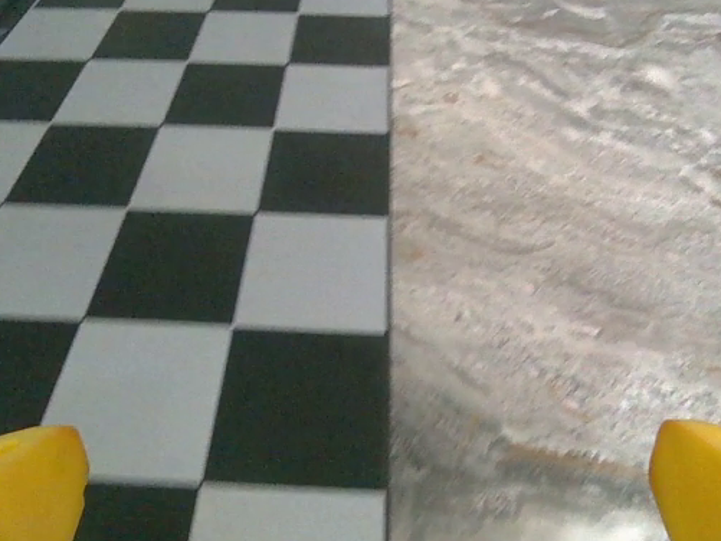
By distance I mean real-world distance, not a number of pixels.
From the spot at pixel [517, 464], how far is the spot at pixel [265, 256]? Answer: Approx. 96 millimeters
Looking at this photo, would you say the spot at pixel [409, 245] is nearer to the camera than the spot at pixel [252, 461]? Yes or no? Answer: No
More than 70 millimeters between the camera and the spot at pixel [199, 253]? Yes or no? Answer: Yes
What's the distance from my viewpoint to the spot at pixel [517, 464]? Answer: Approx. 169 millimeters
The spot at pixel [249, 487] is how far from the camera? Answer: Approx. 125 millimeters
